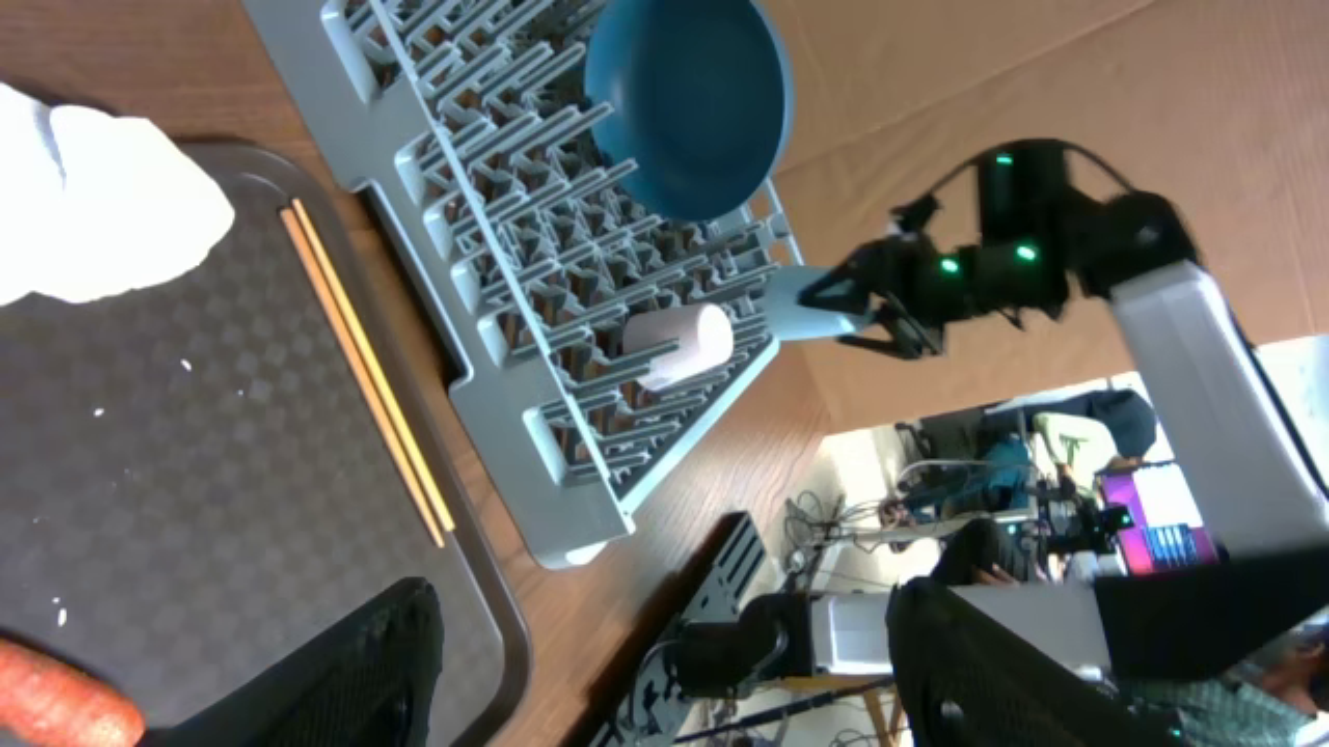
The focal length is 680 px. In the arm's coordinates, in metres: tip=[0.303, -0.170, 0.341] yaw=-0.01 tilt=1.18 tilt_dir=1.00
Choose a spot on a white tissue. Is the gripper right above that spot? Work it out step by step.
White tissue: at (117, 214)
Where the gripper would land: (26, 659)
Error right in the picture ≈ -0.036 m, ignoring height (the point only appears right of the landing spot because of the viewpoint)
Error up in the picture ≈ 0.200 m
Picture right, in the arm's axes = (cos(yaw), sin(yaw)) = (cos(-0.01), sin(-0.01)) = (1.000, -0.010)
Picture up, in the arm's axes = (-sin(yaw), cos(yaw)) = (0.010, 1.000)
Move = error right × picture right + error up × picture up = -0.036 × (1.000, -0.010) + 0.200 × (0.010, 1.000) = (-0.034, 0.200) m
Goal = tip + move = (0.303, -0.170) + (-0.034, 0.200) = (0.269, 0.030) m
Distance to move = √((-0.034)² + 0.200²) = 0.203 m
Lined up (within 0.02 m)? 0.203 ≥ 0.02, so no
